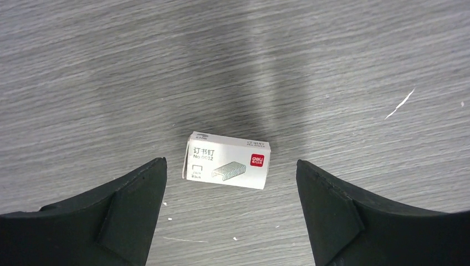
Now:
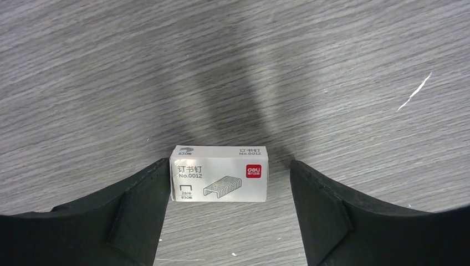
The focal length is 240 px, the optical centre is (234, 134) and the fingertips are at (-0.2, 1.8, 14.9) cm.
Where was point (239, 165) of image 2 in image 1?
[245, 153]
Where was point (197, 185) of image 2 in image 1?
[207, 167]
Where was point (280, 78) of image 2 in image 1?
[291, 82]
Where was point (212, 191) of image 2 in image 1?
[219, 173]
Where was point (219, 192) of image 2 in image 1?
[225, 175]
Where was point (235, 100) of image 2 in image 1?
[251, 97]
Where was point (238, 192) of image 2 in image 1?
[241, 177]
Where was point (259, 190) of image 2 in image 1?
[260, 177]
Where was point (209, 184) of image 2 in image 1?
[218, 167]
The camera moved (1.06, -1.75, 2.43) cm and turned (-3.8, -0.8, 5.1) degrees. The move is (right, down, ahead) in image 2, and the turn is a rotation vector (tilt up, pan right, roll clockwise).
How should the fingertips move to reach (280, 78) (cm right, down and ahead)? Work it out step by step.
Same point in image 1: (291, 82)
Lens distortion: small
With the camera's turn undone = (291, 82) rotated by (3.8, 0.8, -5.1) degrees = (290, 60)
Parallax in y = 60 − 78 = -18 px
Pixels from centre = 60 − 134 = -74 px
Depth = (focal length × move down − pixels from centre × move ahead) ÷ parallax = (240 × (-1.75) − (-74) × 2.43) ÷ (-18) = (-420 − (-179.82)) ÷ (-18) = -240.18 ÷ (-18) = 13.3 cm
Right of the camera = (x − centre x) × depth ÷ focal length = (280 − 234) × 13.3 ÷ 240 = 2.5 cm
Down from the camera = (y − centre y) × depth ÷ focal length = (78 − 134) × 13.3 ÷ 240 = -3.1 cm
From the fingertips = (right, down, depth) − fingertips = (2.5, -3.1, 13.3) − (-0.2, 1.8, 14.9) = (2.7, -4.9, -1.6) cm
Would closing now pinch that exact spot? no
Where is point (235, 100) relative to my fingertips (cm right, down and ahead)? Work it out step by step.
Same point in image 1: (251, 97)
Lens distortion: small
With the camera's turn undone = (251, 97) rotated by (3.8, 0.8, -5.1) degrees = (250, 79)
Parallax in y = 79 − 100 = -21 px
Pixels from centre = 79 − 134 = -55 px
Depth = (focal length × move down − pixels from centre × move ahead) ÷ parallax = (240 × (-1.75) − (-55) × 2.43) ÷ (-21) = (-420 − (-133.65)) ÷ (-21) = -286.35 ÷ (-21) = 13.6 cm
Right of the camera = (x − centre x) × depth ÷ focal length = (235 − 234) × 13.6 ÷ 240 = 0.1 cm
Down from the camera = (y − centre y) × depth ÷ focal length = (100 − 134) × 13.6 ÷ 240 = -1.9 cm
From the fingertips = (right, down, depth) − fingertips = (0.1, -1.9, 13.6) − (-0.2, 1.8, 14.9) = (0.3, -3.7, -1.3) cm
Would closing now pinch that exact spot? no
